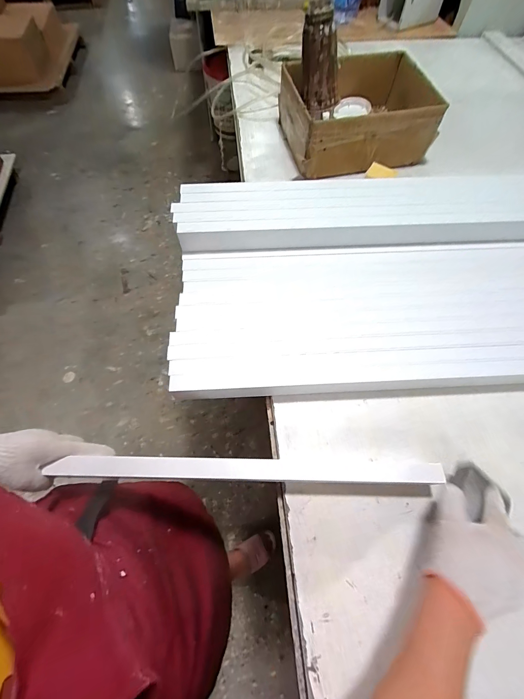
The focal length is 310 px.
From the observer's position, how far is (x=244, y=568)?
1087 millimetres

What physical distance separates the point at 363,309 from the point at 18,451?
0.538 metres

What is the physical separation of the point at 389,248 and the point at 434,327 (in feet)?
0.586

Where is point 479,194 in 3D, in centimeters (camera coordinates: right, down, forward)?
(42.6, -30.3, 60.0)

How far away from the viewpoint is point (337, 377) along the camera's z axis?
1.544 feet

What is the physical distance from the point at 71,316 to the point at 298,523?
1597 millimetres

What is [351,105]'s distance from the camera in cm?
80.7

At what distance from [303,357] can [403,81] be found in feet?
2.693

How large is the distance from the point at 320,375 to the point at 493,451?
0.292m

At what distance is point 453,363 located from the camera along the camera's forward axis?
48.4cm

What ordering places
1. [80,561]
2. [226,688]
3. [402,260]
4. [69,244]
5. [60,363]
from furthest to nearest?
1. [69,244]
2. [60,363]
3. [226,688]
4. [402,260]
5. [80,561]

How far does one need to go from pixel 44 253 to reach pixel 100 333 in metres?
0.638

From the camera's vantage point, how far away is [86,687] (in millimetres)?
164

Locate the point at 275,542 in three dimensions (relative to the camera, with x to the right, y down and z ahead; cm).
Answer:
(5.1, 70.6, 112.2)

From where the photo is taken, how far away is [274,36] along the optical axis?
1000 mm

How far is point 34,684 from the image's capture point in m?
0.149

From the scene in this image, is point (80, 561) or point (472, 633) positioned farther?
point (472, 633)

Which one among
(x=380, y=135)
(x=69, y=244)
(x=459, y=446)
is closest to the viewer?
(x=459, y=446)

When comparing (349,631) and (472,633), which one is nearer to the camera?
(472,633)

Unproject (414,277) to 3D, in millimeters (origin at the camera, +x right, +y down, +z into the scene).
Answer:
(273, -130, 549)

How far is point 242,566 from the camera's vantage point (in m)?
1.088

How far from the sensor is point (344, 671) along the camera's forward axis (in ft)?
1.180

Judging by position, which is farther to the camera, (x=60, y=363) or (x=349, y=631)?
(x=60, y=363)
